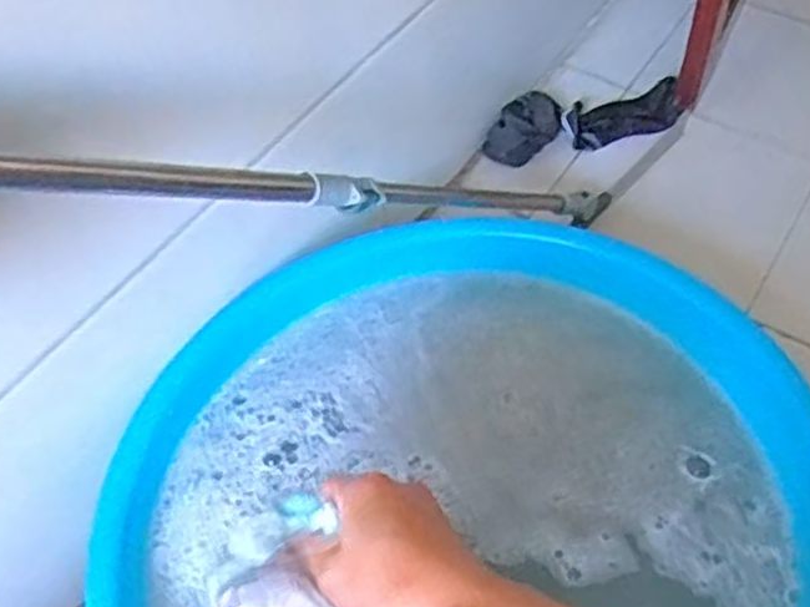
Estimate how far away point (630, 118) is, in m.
1.170
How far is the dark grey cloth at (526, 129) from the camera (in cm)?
115.4
